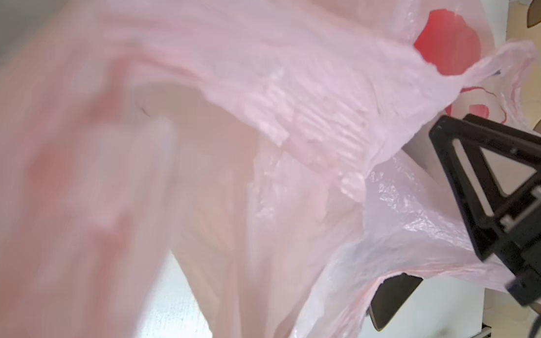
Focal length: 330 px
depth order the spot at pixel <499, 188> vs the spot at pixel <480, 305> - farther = spot at pixel <480, 305>
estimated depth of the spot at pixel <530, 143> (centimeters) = 15
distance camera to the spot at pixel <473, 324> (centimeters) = 57
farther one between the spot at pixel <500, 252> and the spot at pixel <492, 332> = spot at pixel <492, 332>
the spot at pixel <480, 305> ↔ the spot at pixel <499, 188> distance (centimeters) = 59
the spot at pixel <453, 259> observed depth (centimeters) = 19
